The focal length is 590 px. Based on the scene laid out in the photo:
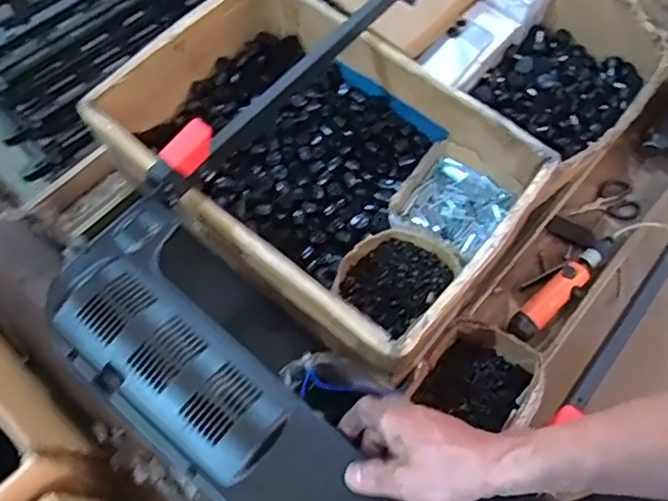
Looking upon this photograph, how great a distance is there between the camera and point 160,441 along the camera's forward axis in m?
0.539

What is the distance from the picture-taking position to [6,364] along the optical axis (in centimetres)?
59.7

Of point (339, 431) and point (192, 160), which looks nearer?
point (339, 431)

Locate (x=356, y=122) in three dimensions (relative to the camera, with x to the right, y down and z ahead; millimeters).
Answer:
(35, -190, 883)

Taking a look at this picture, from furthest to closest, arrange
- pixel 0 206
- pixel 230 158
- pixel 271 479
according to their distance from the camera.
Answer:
pixel 230 158
pixel 0 206
pixel 271 479

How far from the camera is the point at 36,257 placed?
662 millimetres

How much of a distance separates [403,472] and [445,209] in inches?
18.25

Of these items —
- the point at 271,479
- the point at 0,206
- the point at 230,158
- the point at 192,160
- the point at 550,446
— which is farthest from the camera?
the point at 230,158

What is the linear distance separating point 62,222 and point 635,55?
955mm

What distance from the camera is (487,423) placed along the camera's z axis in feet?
2.435

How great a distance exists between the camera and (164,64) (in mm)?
860

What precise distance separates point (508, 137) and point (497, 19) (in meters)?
0.305

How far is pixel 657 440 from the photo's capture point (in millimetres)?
407

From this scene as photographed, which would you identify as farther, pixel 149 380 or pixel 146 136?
pixel 146 136

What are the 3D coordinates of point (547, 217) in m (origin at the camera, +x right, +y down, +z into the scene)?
(0.329, -0.050, 0.892)

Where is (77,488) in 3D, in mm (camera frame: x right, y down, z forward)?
(-225, 210, 529)

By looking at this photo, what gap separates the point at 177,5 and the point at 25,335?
114.7cm

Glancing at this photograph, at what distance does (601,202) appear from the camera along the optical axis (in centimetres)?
92.6

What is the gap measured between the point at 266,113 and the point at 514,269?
1.477 feet

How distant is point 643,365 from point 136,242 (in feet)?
5.384

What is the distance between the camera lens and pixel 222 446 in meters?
0.530

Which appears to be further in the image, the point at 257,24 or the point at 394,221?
the point at 257,24

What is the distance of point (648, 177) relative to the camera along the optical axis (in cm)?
94.0
